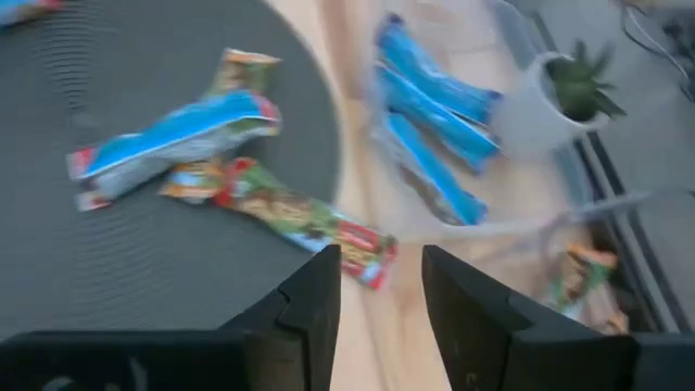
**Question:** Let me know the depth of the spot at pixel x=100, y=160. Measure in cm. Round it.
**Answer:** It's roughly 22 centimetres from the lens.

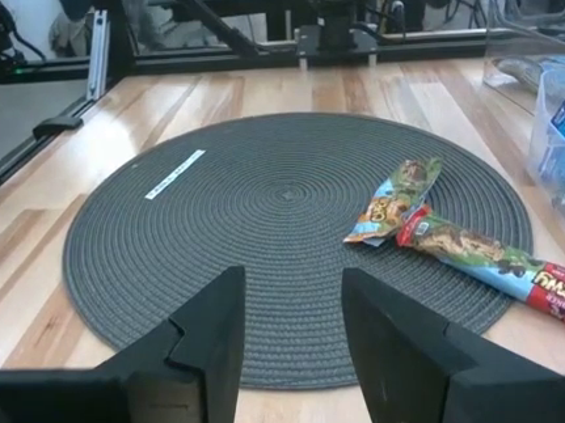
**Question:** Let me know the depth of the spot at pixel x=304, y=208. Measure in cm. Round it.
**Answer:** It's roughly 36 centimetres from the lens.

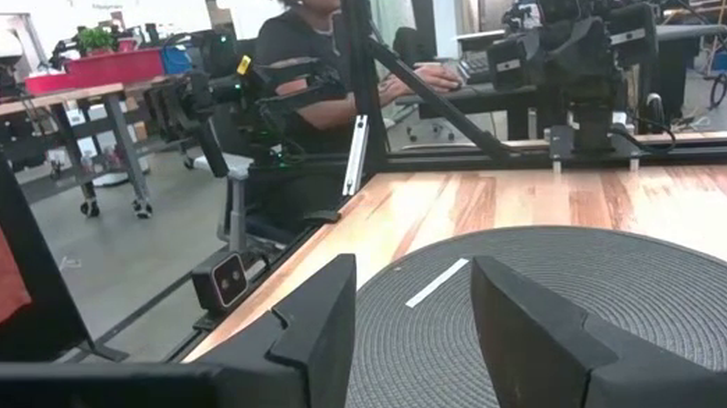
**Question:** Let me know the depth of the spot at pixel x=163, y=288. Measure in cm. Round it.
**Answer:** It's roughly 234 centimetres from the lens.

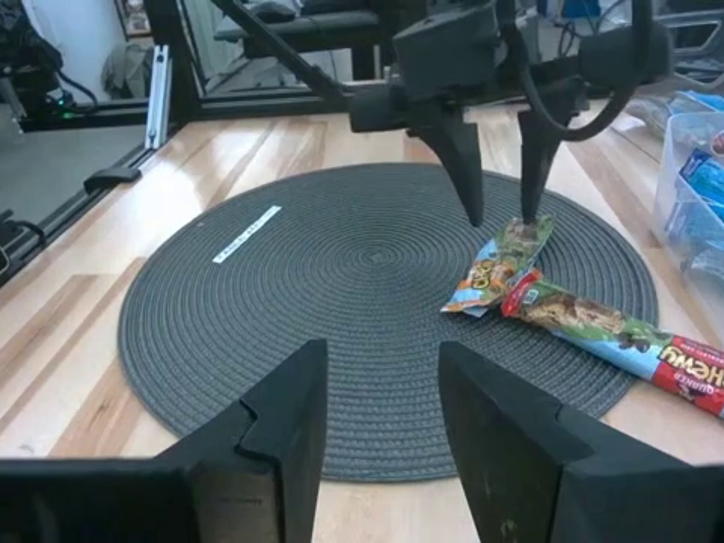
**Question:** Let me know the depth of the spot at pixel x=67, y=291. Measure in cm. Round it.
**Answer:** It's roughly 37 centimetres from the lens.

